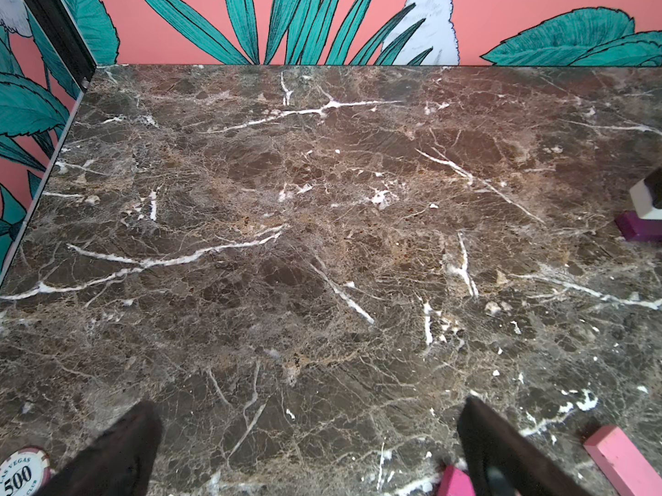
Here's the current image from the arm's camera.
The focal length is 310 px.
(1) How far is pixel [458, 209] beyond pixel [356, 362] as seen from the camera?
Solution: 9 centimeters.
(2) Distance between pixel [540, 2] and the poker chip at [19, 475] please
Solution: 80 centimeters.
(3) Measure how far pixel [32, 357] and pixel [462, 87] are from each other.
Solution: 61 centimeters.
(4) pixel [540, 2] further from lens than the poker chip at [19, 475]
Solution: Yes.
(5) Next: pixel [610, 186] or pixel [32, 357], which is closer to the camera?
Solution: Pixel [32, 357].
(6) What's the range from the camera to pixel [462, 87]?
Solution: 49 centimeters.
(7) Is the camera more than 100 centimeters away from pixel [579, 14]?
Solution: No.
